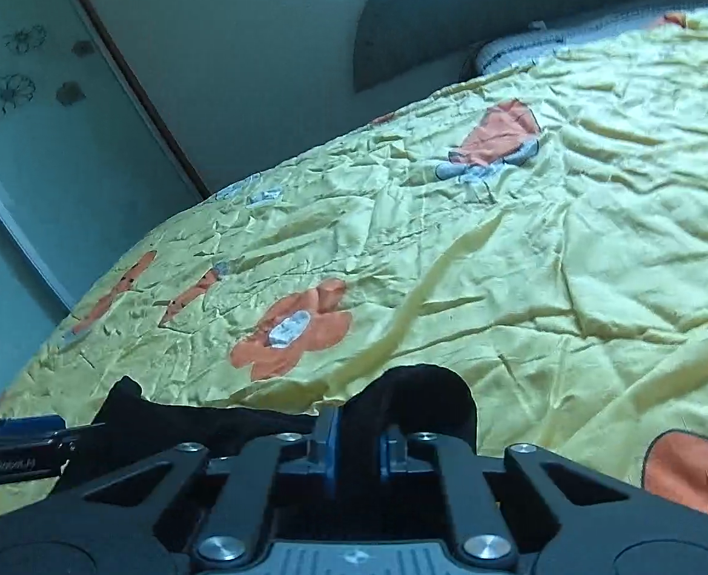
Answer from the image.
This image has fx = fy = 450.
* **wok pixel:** wok not visible
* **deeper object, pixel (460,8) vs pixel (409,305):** pixel (460,8)
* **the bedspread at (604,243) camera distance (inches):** 8
